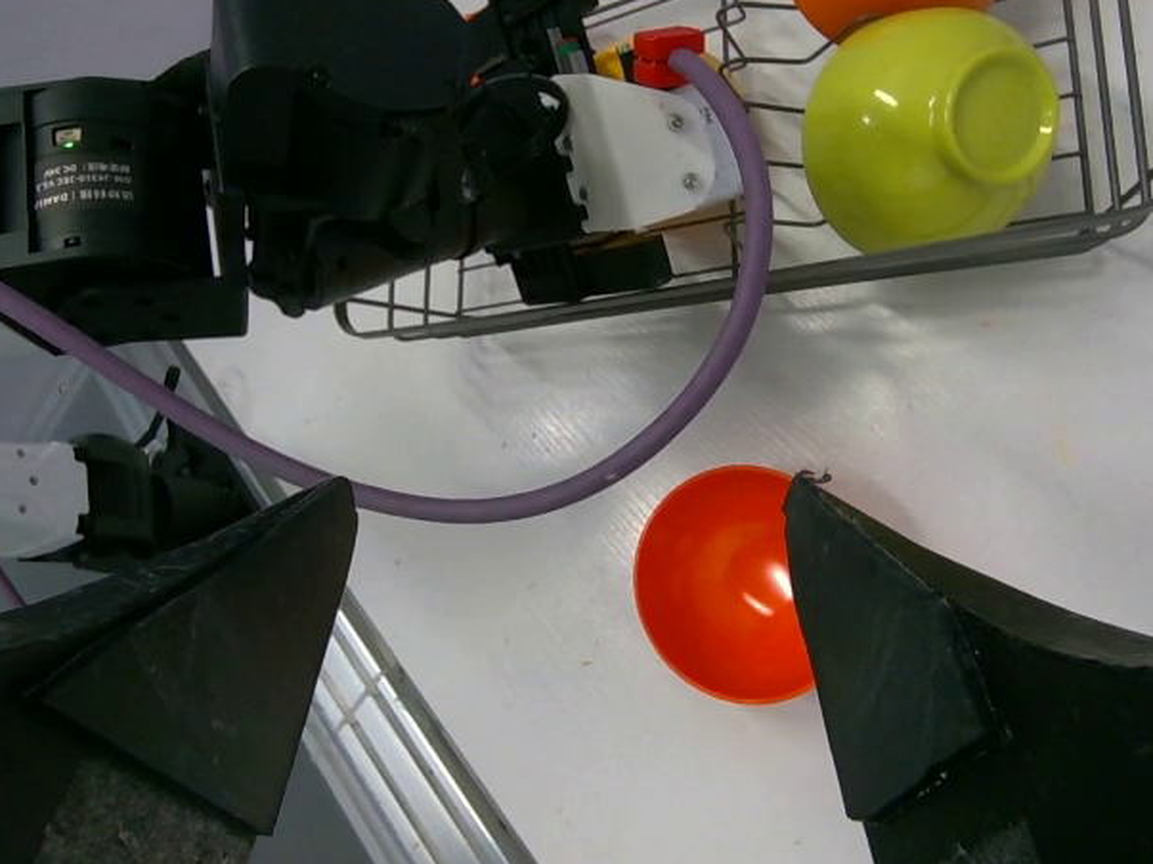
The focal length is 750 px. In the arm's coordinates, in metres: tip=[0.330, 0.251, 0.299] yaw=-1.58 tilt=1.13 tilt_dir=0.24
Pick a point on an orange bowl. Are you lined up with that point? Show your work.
Orange bowl: pixel (712, 580)
Spot straight below the gripper: (836, 533)
Offset right in the picture ≈ -0.061 m
Offset up in the picture ≈ -0.025 m
Picture right, in the arm's axes = (cos(yaw), sin(yaw)) = (cos(-1.58), sin(-1.58)) = (-0.009, -1.000)
Picture up, in the arm's axes = (-sin(yaw), cos(yaw)) = (1.000, -0.009)
Move = offset right · picture right + offset up · picture up = -0.061 · (-0.009, -1.000) + (-0.025) · (1.000, -0.009) = (-0.024, 0.061) m
Goal = tip + move = (0.330, 0.251) + (-0.024, 0.061) = (0.306, 0.312) m
Distance to move = √((-0.024)² + 0.061²) = 0.066 m
Lined up (within 0.02 m)? 0.066 ≥ 0.02, so no
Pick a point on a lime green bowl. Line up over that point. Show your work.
Lime green bowl: pixel (932, 111)
Spot straight below the gripper: (836, 533)
Offset right in the picture ≈ 0.068 m
Offset up in the picture ≈ 0.156 m
Picture right, in the arm's axes = (cos(yaw), sin(yaw)) = (cos(-1.58), sin(-1.58)) = (-0.009, -1.000)
Picture up, in the arm's axes = (-sin(yaw), cos(yaw)) = (1.000, -0.009)
Move = offset right · picture right + offset up · picture up = 0.068 · (-0.009, -1.000) + 0.156 · (1.000, -0.009) = (0.155, -0.069) m
Goal = tip + move = (0.330, 0.251) + (0.155, -0.069) = (0.485, 0.182) m
Distance to move = √(0.155² + (-0.069)²) = 0.170 m
Already lined up (within 0.02 m)? 0.170 ≥ 0.02, so no
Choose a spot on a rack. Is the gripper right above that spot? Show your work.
Rack: pixel (1119, 169)
Spot straight below the gripper: (836, 533)
Offset right in the picture ≈ 0.141 m
Offset up in the picture ≈ 0.168 m
Picture right, in the arm's axes = (cos(yaw), sin(yaw)) = (cos(-1.58), sin(-1.58)) = (-0.009, -1.000)
Picture up, in the arm's axes = (-sin(yaw), cos(yaw)) = (1.000, -0.009)
Move = offset right · picture right + offset up · picture up = 0.141 · (-0.009, -1.000) + 0.168 · (1.000, -0.009) = (0.167, -0.143) m
Goal = tip + move = (0.330, 0.251) + (0.167, -0.143) = (0.497, 0.108) m
Distance to move = √(0.167² + (-0.143)²) = 0.220 m
Lined up (within 0.02 m)? 0.220 ≥ 0.02, so no
